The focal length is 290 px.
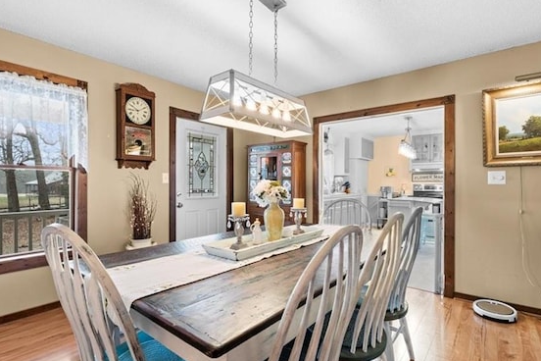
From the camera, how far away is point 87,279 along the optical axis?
985 millimetres

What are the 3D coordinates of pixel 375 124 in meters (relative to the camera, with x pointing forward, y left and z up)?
(5.84, -2.09, 1.12)

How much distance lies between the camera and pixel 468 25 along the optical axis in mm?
2292

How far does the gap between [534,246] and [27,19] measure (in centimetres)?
456

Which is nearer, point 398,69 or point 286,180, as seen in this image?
point 398,69

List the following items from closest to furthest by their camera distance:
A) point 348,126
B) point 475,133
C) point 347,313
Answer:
point 347,313
point 475,133
point 348,126

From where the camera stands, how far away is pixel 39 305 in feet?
8.27

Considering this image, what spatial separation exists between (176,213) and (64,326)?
5.31 feet

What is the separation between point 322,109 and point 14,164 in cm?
333

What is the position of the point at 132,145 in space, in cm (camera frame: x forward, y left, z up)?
(313, 150, 38)

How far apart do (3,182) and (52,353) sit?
1469mm

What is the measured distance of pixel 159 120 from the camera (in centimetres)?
345

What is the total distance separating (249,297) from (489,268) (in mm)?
2767

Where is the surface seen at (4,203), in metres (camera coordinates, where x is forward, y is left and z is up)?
(2.42, 2.26, -0.20)

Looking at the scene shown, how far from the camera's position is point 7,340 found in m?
2.07

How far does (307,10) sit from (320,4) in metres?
0.11

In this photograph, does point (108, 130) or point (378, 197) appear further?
point (378, 197)

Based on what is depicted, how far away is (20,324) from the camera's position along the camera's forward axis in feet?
7.61

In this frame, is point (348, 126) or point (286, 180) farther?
point (348, 126)

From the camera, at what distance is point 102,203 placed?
115 inches

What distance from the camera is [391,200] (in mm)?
5402

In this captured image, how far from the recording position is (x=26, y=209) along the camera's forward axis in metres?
2.55

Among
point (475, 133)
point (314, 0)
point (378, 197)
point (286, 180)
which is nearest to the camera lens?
point (314, 0)
